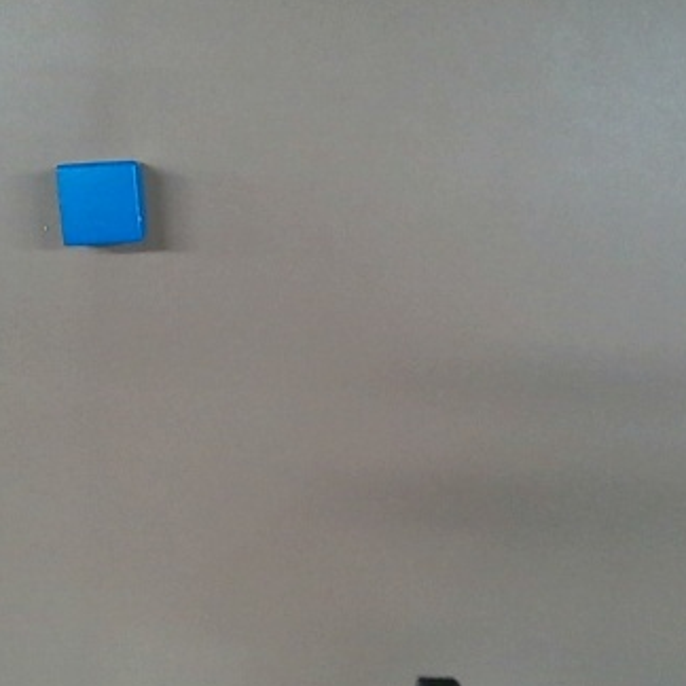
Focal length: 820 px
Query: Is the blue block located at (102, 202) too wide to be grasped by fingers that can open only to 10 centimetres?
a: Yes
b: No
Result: b
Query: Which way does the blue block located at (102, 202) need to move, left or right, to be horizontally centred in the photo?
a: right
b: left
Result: a
